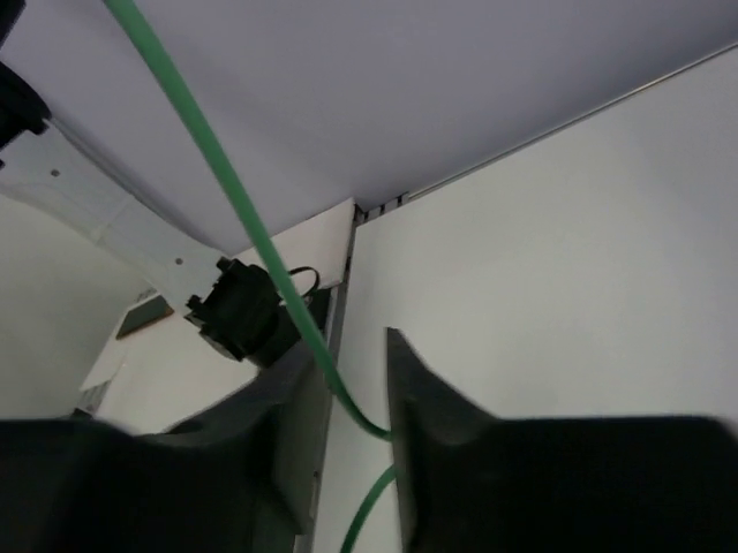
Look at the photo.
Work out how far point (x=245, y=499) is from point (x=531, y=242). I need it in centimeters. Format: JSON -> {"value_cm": 42.9}
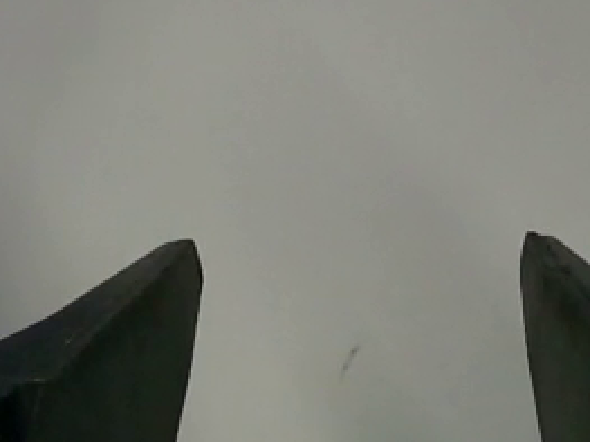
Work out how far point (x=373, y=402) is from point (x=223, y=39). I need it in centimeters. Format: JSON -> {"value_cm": 20.2}
